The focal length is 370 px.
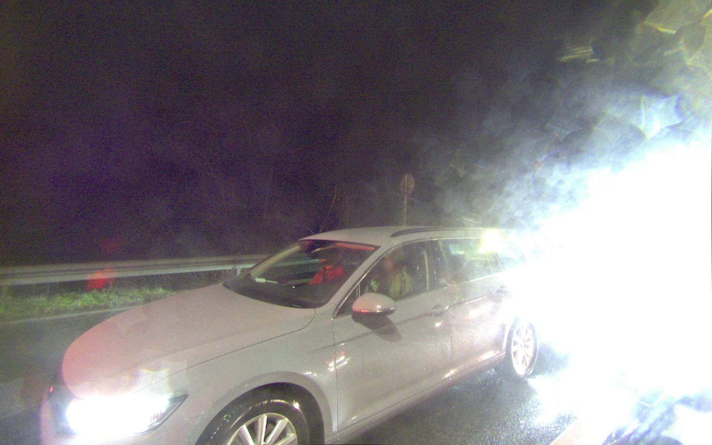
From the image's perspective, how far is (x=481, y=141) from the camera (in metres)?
25.5

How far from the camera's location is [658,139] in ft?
113

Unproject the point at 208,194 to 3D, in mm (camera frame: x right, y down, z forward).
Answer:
(-6646, -1093, 17217)

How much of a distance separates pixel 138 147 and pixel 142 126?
2916 mm

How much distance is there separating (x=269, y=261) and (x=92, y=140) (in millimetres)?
12833

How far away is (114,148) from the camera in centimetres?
1373

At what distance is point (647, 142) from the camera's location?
34.9 meters

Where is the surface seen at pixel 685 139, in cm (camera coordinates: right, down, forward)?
(5101, -1150, 5614)

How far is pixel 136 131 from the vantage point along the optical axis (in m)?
14.7

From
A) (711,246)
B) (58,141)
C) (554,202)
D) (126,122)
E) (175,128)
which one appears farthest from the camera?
(554,202)

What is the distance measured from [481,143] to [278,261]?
24.7 m

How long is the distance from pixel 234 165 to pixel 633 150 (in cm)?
3703

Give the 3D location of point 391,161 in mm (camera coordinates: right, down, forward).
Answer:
(2526, -3480, 23375)

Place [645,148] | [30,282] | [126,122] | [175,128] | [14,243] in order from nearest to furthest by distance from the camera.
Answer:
[30,282] → [126,122] → [175,128] → [14,243] → [645,148]

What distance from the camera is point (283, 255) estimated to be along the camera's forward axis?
140 inches

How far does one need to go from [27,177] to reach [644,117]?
55.5m

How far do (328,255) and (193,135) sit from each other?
47.4ft

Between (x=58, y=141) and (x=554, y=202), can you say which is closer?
(x=58, y=141)

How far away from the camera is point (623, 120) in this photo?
42.6m

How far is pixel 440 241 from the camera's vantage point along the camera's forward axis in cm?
321

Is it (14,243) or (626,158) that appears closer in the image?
(14,243)

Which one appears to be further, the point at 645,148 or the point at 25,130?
the point at 645,148

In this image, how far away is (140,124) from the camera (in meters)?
14.2
